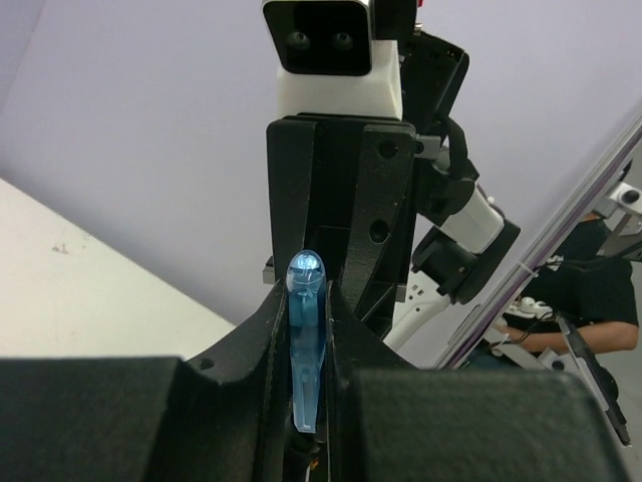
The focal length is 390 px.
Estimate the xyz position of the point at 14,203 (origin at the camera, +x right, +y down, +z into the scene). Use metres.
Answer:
(-0.570, -0.074, 0.705)

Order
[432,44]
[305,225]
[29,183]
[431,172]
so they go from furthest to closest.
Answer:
[29,183] > [431,172] > [432,44] > [305,225]

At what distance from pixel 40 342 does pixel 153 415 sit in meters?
0.59

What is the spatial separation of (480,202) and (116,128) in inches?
27.86

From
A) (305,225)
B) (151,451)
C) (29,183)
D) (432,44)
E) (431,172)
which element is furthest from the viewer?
(29,183)

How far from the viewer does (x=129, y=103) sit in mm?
754

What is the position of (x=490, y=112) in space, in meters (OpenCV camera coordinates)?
(0.291, -0.234, 0.695)

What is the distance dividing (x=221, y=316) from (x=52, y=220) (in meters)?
0.37

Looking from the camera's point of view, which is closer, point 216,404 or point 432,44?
point 216,404

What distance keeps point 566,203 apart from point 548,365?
1.142 ft

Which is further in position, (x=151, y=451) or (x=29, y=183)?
(x=29, y=183)

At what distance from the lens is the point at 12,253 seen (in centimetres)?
59.6

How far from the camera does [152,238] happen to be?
2.666 feet

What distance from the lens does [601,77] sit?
0.67m

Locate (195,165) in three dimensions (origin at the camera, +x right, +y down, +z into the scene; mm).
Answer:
(-262, -156, 774)

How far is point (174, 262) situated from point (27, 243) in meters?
0.26

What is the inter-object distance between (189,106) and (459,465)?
0.82 m

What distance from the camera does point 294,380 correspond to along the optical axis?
5.20 inches

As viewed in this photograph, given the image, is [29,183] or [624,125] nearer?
[624,125]

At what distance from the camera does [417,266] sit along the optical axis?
52.2 centimetres

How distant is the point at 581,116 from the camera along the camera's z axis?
0.68 metres

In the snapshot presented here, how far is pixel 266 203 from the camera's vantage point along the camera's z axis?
0.78m

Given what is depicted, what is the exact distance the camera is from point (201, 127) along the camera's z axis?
0.76 m
